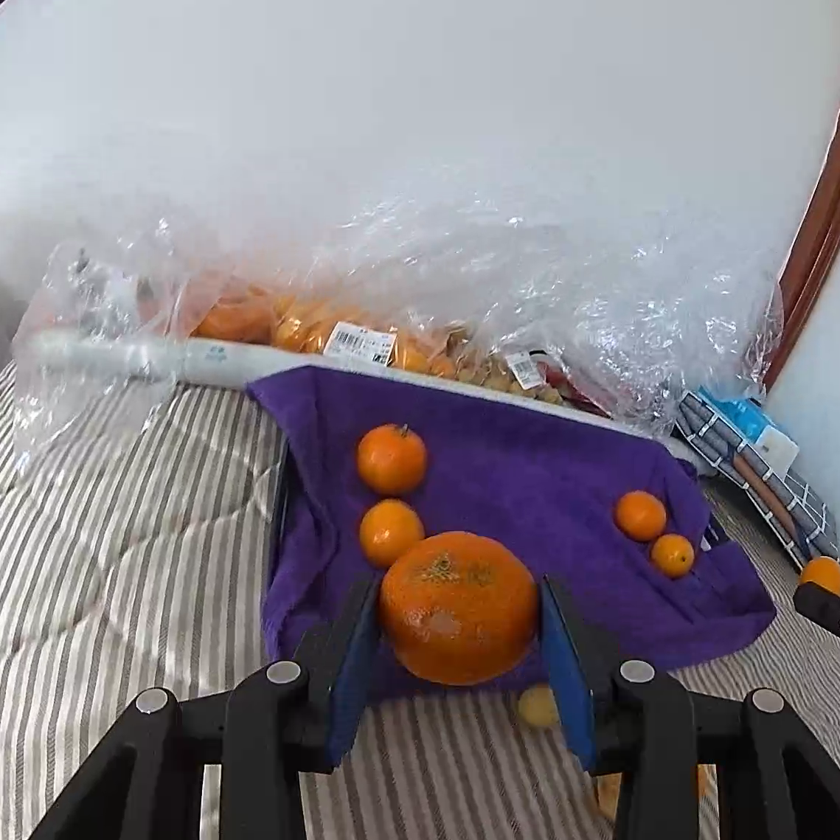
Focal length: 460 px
Q1. Which is closer to the camera if you compare the large round mandarin and the purple towel?
A1. the large round mandarin

Q2. I'd like to know the width of the large round mandarin. I need it in m. A rough figure will do.
A2. 0.04m

Q3. how far is the large round mandarin seen at (459, 608) from the purple towel seen at (540, 475) in real life
I need it in m. A rough figure will do.
A3. 0.25m

